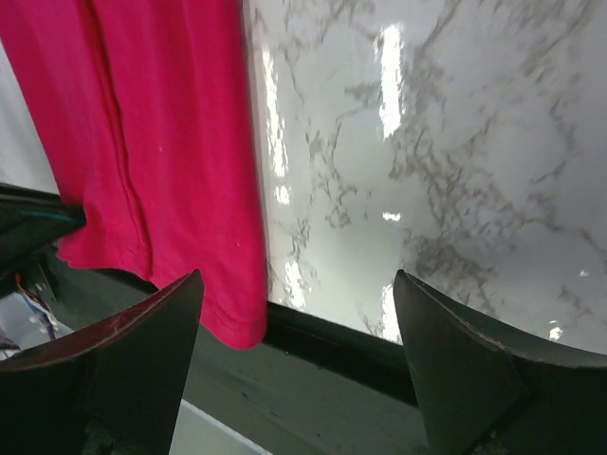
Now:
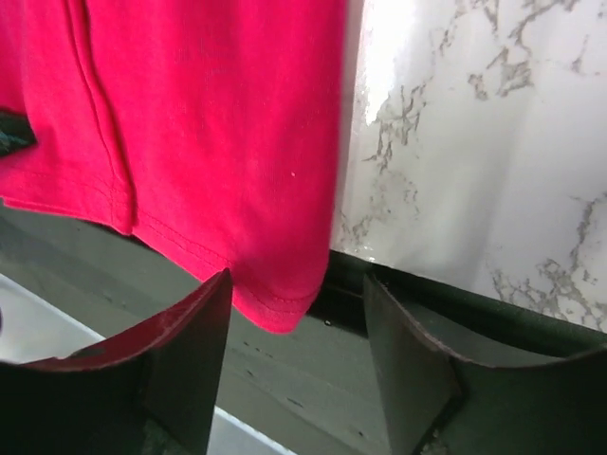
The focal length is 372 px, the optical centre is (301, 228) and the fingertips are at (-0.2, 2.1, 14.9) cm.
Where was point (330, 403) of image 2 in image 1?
[297, 413]
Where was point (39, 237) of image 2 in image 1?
[95, 295]
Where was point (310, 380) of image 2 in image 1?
[283, 396]
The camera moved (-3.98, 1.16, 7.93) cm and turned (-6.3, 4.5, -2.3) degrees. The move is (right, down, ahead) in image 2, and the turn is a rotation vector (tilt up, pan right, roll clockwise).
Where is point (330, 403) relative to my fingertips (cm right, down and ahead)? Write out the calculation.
Match in image 1: (297, 413)
Lens distortion: small
Corrected for the turn = (297, 413) rotated by (6.3, -4.5, 2.3) degrees = (262, 364)
Parallax in x = 262 - 330 = -68 px
Pixels from centre = 262 - 301 = -39 px
Depth = (focal length × move right - pixels from centre × move ahead) / parallax = (372 × (-3.98) - (-39) × 7.93) / (-68) = (-1480.56 - (-309.27)) / (-68) = -1171.29 / (-68) = 17.2 cm
Right of the camera = (x - centre x) × depth / focal length = (330 - 301) × 17.2 / 372 = 1.3 cm
Down from the camera = (y - centre y) × depth / focal length = (403 - 228) × 17.2 / 372 = 8.1 cm
From the fingertips = (right, down, depth) - fingertips = (1.3, 8.1, 17.2) - (-0.2, 2.1, 14.9) = (1.5, 6.0, 2.3) cm
Between the fingers? no
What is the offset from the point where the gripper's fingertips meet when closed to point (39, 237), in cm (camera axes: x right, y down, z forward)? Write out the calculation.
Match in image 1: (95, 295)
Lens distortion: small
Corrected for the turn = (95, 295) rotated by (6.3, -4.5, 2.3) degrees = (56, 246)
Parallax in x = 56 - 39 = 17 px
Pixels from centre = 56 - 301 = -245 px
Depth = (focal length × move right - pixels from centre × move ahead) / parallax = (372 × (-3.98) - (-245) × 7.93) / 17 = (-1480.56 - (-1942.85)) / 17 = 462.29 / 17 = 27.2 cm
Right of the camera ≈ -19.5 cm
Down from the camera ≈ 0.7 cm
From the fingertips = (right, down, depth) - fingertips = (-19.5, 0.7, 27.2) - (-0.2, 2.1, 14.9) = (-19.3, -1.4, 12.3) cm
Between the fingers? no
